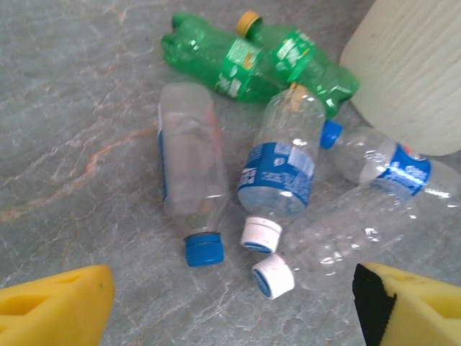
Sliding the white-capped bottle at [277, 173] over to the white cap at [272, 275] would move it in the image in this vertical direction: down.
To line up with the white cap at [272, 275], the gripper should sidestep right.
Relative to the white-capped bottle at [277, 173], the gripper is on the left.
